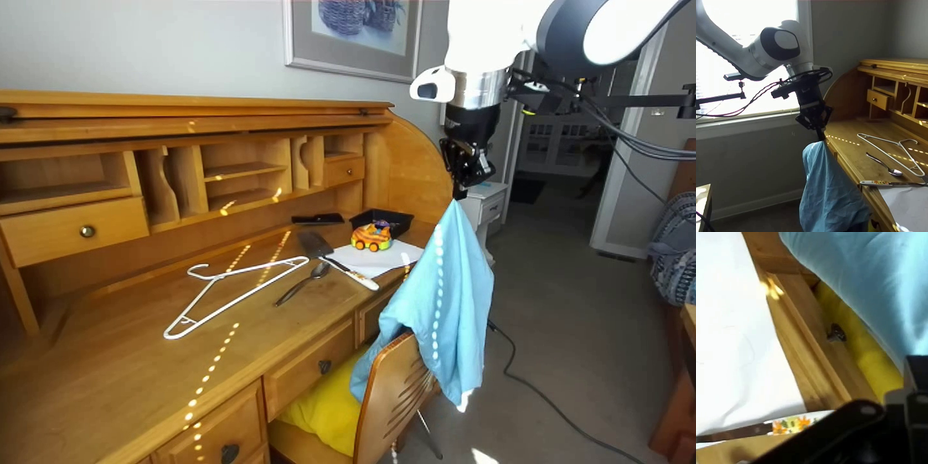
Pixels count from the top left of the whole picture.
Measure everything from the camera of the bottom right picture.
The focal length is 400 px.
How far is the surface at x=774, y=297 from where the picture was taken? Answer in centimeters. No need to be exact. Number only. 49
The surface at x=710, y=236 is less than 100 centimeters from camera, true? yes
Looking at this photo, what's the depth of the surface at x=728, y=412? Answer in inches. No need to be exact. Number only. 21
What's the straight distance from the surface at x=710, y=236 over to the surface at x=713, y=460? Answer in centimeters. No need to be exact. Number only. 30
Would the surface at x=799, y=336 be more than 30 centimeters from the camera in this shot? yes
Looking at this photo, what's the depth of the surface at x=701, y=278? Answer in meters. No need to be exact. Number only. 0.52
